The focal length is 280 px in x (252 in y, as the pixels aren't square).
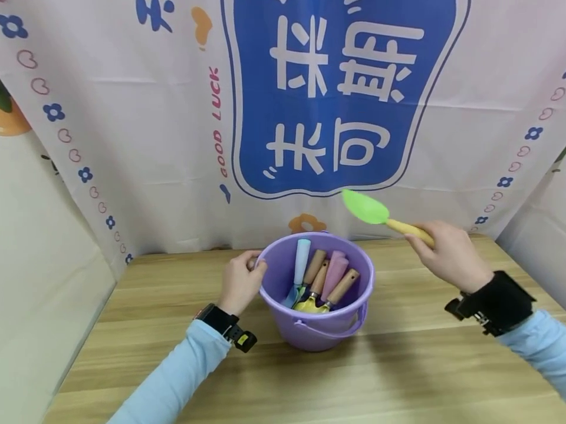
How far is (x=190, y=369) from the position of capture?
0.374 meters

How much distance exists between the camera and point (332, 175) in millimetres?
644

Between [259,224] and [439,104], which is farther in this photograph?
[259,224]

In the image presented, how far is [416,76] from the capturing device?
1.653ft

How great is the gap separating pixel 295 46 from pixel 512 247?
0.834 metres

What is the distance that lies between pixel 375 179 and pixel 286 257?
0.993 ft

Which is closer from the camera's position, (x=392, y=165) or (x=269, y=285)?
(x=269, y=285)

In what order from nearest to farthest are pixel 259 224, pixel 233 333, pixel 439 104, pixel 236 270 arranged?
1. pixel 233 333
2. pixel 236 270
3. pixel 439 104
4. pixel 259 224

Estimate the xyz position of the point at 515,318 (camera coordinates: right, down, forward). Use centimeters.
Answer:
(26.8, 13.7, 31.1)

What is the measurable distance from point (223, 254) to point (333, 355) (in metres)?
0.396

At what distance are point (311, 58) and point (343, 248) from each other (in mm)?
371

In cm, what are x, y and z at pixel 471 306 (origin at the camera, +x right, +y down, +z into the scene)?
(23.6, 13.3, 34.1)

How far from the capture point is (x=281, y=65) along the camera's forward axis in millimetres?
468

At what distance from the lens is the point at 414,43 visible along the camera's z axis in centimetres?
47.1

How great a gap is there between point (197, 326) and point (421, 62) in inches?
23.47

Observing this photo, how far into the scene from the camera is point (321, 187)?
25.78 inches

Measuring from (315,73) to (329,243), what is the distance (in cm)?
34.0

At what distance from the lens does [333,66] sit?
1.675 feet

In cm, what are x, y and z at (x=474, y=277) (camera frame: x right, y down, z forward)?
(23.3, 8.9, 33.1)

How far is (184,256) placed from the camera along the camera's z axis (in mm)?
778

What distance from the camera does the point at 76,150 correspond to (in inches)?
22.69

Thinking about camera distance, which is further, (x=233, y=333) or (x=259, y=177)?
(x=259, y=177)

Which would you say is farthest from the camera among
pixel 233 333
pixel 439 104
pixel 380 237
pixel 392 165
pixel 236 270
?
pixel 380 237
